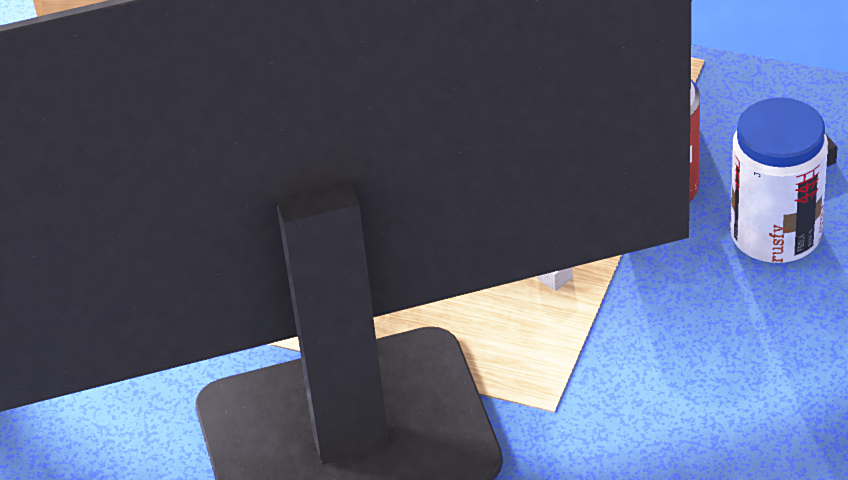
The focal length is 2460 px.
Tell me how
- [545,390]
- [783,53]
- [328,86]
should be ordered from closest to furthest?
1. [328,86]
2. [545,390]
3. [783,53]

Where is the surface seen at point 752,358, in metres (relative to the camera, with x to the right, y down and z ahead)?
(0.265, 0.095, 1.979)

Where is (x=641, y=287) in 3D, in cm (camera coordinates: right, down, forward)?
(18.1, 3.9, 204.1)

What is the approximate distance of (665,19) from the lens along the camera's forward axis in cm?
172.6

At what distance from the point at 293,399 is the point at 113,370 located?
0.643 feet

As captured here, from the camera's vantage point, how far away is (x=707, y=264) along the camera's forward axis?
2.05m

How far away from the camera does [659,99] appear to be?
1.78 meters

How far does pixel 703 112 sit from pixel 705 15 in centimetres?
134.0

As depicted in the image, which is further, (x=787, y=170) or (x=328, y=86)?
(x=787, y=170)

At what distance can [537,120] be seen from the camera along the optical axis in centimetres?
176.0

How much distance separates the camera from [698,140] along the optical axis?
2.06 meters

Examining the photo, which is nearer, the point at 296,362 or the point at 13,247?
the point at 13,247

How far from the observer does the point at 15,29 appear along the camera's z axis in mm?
1577

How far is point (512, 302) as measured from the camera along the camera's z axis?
2.04m

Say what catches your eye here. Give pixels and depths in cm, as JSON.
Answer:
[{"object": "jar", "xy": [778, 180], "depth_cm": 197.4}]

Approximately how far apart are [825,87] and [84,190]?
0.79 m

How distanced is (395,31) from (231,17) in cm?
11.8

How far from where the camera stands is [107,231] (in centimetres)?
172.1
